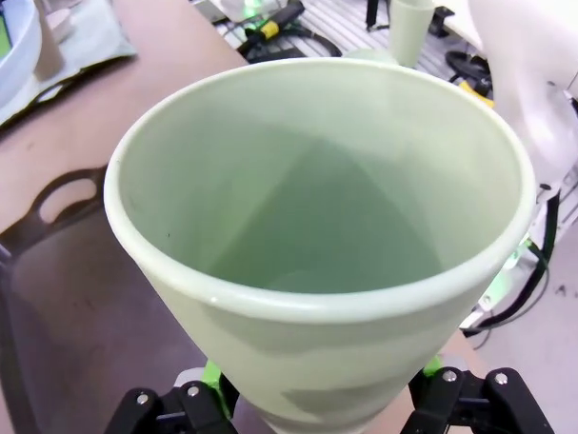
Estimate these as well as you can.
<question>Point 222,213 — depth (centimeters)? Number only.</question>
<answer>11.8</answer>
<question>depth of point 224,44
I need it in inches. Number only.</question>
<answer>19.6</answer>
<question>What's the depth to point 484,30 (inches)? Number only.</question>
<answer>9.3</answer>
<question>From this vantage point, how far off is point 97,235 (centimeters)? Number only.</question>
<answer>34.0</answer>
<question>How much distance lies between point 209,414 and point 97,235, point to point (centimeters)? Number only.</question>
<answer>32.0</answer>
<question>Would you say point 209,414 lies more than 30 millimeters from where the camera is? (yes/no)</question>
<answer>Yes.</answer>
